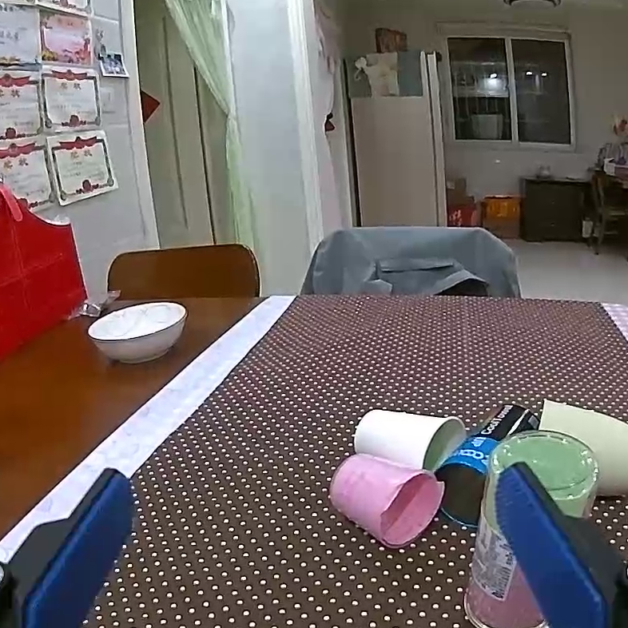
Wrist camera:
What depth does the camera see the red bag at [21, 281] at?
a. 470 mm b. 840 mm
b. 840 mm
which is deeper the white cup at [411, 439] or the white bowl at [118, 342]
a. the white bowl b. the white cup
a. the white bowl
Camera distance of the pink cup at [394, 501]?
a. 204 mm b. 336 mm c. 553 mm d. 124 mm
b. 336 mm
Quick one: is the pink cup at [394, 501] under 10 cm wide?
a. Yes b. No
a. Yes
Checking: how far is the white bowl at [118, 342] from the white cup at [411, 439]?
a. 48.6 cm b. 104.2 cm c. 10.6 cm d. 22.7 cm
a. 48.6 cm
